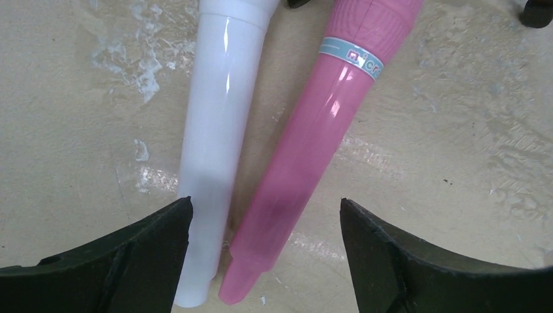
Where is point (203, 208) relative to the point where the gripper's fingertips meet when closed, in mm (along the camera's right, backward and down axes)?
(-36, -10, 4)

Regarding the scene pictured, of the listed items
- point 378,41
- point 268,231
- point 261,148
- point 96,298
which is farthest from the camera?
point 261,148

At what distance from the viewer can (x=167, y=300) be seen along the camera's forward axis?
117 millimetres

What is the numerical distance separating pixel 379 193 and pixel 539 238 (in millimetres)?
143

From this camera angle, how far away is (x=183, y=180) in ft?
0.517

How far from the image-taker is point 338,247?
8.12 inches

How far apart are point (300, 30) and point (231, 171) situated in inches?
3.82

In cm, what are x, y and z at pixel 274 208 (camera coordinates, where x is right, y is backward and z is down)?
(-0.4, -16.3, 2.9)

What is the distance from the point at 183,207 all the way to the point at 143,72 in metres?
0.092

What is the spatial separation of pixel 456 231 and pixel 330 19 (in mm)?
182

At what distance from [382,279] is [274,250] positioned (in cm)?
9.0

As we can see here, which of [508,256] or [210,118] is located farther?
[508,256]

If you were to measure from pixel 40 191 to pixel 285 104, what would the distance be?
0.549 feet

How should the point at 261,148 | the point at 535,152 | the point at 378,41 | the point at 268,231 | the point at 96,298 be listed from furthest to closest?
the point at 535,152
the point at 261,148
the point at 268,231
the point at 378,41
the point at 96,298

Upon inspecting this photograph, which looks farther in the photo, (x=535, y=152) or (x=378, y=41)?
(x=535, y=152)

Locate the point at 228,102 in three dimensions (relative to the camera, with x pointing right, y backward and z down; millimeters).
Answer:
(-27, -145, -29)

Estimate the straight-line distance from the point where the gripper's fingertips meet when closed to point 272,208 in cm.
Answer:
1.6

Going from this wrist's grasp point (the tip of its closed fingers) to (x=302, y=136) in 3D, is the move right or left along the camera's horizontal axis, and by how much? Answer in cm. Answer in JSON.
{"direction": "right", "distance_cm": 2.0}

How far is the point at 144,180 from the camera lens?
18.3 centimetres

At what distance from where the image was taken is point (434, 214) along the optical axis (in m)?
0.209

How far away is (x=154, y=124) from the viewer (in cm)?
17.7

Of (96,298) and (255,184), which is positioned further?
(255,184)

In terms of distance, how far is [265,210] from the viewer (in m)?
0.164

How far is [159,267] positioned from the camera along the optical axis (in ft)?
0.356

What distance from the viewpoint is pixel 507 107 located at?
0.198 m

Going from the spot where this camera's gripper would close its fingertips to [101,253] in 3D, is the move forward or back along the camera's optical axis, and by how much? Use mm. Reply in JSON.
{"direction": "back", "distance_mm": 70}

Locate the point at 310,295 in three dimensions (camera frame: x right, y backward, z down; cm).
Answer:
(2.3, -21.2, 10.3)
